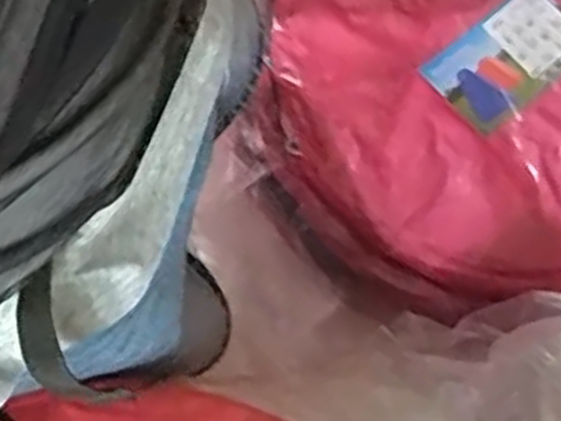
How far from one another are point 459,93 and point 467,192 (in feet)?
0.39

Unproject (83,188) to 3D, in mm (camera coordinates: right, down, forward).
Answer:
(-70, -8, 305)

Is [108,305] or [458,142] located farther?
[458,142]

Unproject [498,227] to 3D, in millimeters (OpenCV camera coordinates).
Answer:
(238, 16, 972)

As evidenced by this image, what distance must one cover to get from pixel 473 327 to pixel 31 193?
1.528 feet

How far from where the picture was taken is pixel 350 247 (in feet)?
3.19

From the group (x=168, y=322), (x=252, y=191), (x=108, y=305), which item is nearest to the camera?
(x=108, y=305)

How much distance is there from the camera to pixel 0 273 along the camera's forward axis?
303mm

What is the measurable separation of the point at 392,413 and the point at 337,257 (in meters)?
0.42

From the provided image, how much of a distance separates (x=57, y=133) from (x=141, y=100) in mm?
48

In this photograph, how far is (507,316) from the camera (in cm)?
67.5

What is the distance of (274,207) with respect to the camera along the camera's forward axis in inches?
39.21

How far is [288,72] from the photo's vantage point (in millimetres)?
966

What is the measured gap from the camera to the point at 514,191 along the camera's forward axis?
987 millimetres

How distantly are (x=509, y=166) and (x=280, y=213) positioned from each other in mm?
264

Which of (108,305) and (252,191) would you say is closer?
(108,305)

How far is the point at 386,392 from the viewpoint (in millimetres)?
571

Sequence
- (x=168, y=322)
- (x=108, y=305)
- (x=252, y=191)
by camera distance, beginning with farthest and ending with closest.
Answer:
(x=252, y=191) → (x=168, y=322) → (x=108, y=305)

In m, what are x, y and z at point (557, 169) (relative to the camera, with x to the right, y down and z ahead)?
(0.310, -0.048, 0.992)

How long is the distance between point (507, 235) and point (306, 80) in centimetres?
27.9

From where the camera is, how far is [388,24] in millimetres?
1005

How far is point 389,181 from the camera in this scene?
0.97 metres
